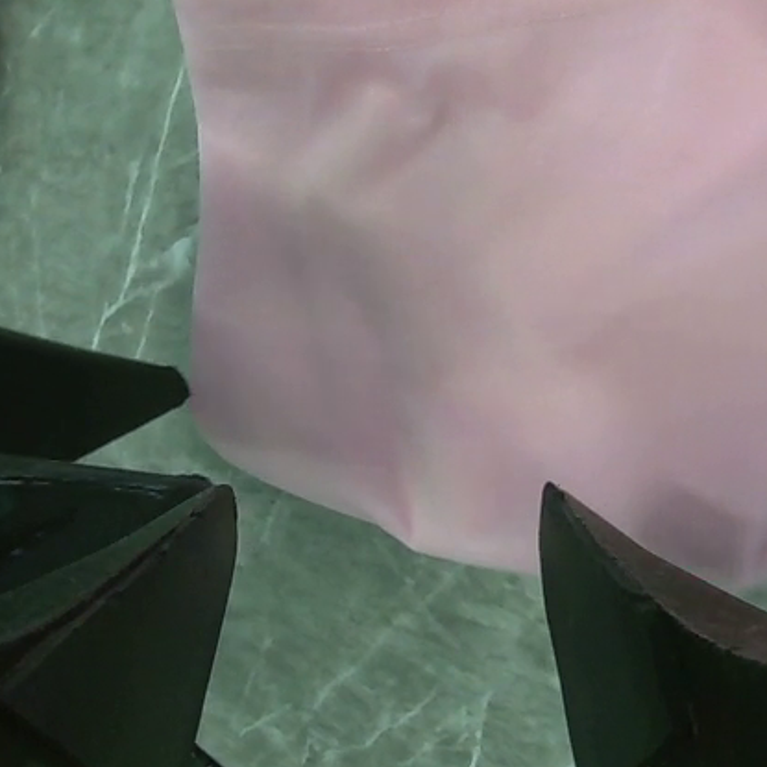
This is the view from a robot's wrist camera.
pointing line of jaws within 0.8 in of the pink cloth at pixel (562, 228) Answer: No.
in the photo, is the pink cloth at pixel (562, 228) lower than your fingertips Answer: No.
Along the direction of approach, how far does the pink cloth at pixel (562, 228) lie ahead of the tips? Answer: 4 in.
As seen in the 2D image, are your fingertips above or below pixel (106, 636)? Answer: Above.
